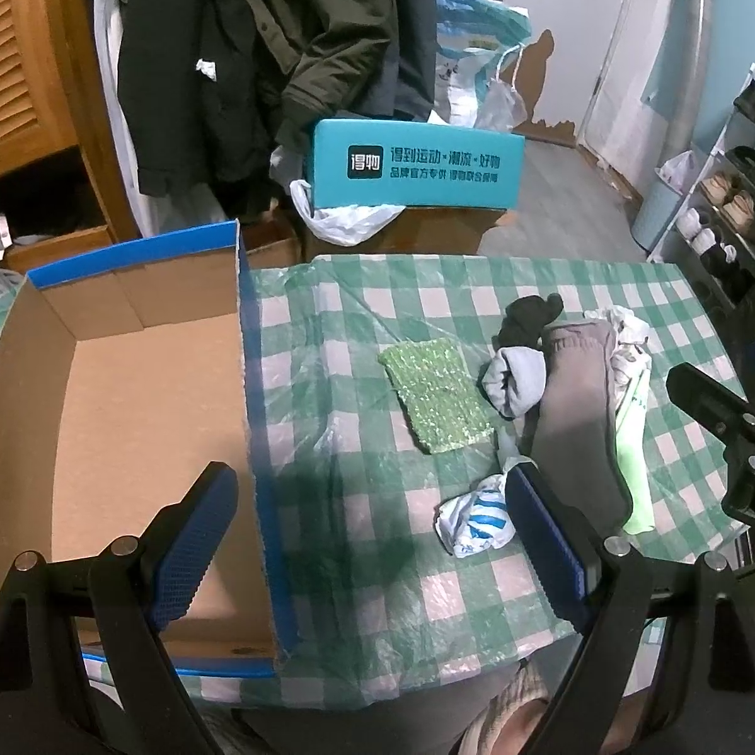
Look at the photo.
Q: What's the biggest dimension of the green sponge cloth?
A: Roughly 10.5 centimetres
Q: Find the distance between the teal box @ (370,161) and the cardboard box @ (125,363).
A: Roughly 42.0 centimetres
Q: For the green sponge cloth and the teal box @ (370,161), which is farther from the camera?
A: The teal box
